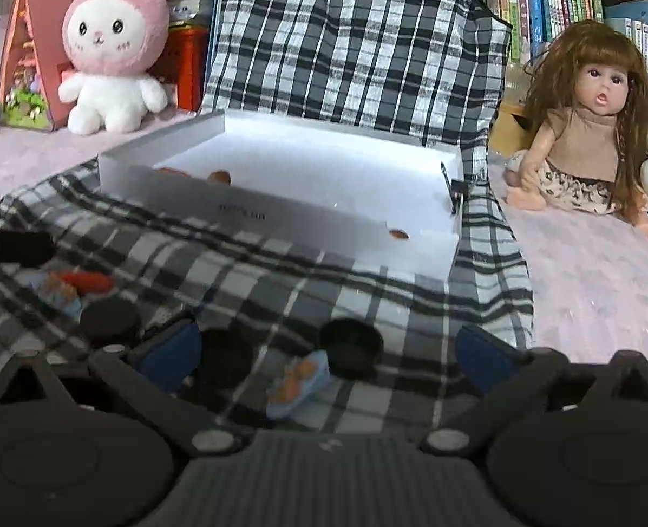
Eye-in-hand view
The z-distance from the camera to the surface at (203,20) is 514 millimetres.
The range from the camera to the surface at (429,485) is 48 millimetres.
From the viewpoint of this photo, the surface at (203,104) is 518 millimetres away.
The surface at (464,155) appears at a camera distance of 454 millimetres.
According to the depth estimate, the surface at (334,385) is 184 millimetres from the camera.
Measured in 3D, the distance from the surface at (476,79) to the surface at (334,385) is 423 millimetres.
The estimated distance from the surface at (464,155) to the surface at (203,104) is 359 millimetres.
